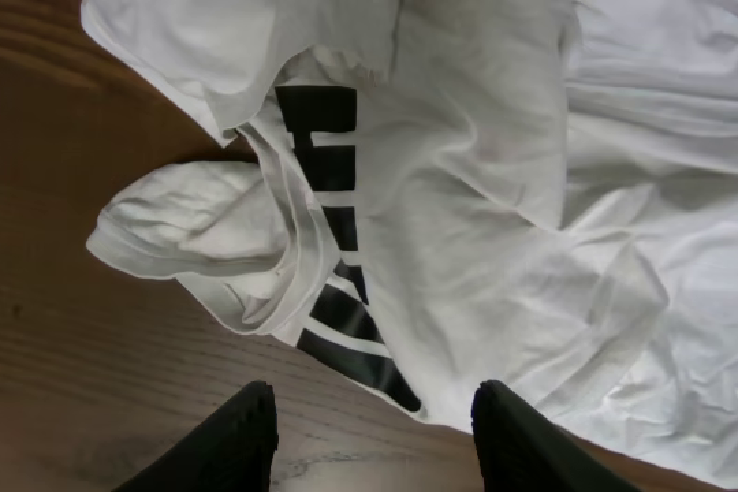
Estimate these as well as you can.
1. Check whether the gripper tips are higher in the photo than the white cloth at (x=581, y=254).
No.
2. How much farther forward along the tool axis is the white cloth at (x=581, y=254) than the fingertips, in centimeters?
About 16.4 cm.
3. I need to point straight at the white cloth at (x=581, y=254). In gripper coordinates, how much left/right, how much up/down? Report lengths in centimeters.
12.2 cm right / 4.8 cm down.
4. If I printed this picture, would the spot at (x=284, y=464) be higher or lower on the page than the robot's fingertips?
Lower.
